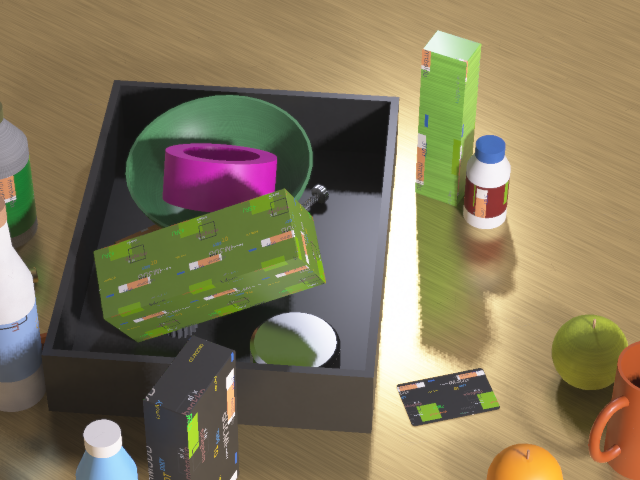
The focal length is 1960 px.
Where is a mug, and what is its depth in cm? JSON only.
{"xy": [621, 419], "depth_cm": 172.1}
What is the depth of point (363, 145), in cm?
207.4
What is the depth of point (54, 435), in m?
1.792
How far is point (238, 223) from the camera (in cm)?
179.4
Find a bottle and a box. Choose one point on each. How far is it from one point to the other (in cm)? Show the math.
Bottle: pixel (487, 184), depth ~ 195.8 cm
Box: pixel (209, 266), depth ~ 178.9 cm
Offset across the image ~ 28.0 cm
Depth offset = 195.8 - 178.9 = 16.9 cm
Total distance = sqrt(offset across the image**2 + depth offset**2) = sqrt(28.0**2 + 16.9**2) = 32.7 cm
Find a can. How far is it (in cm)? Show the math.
Position in the image: (296, 342)
Opposite edges: (252, 336), (339, 342)
Span in the image = sqrt((339 - 252)**2 + (342 - 336)**2) = 87 px
Physical span ~ 8.2 cm
Depth = focal length * physical span / span in the image = 1960 * 8.2 / 87 = 184.7 cm
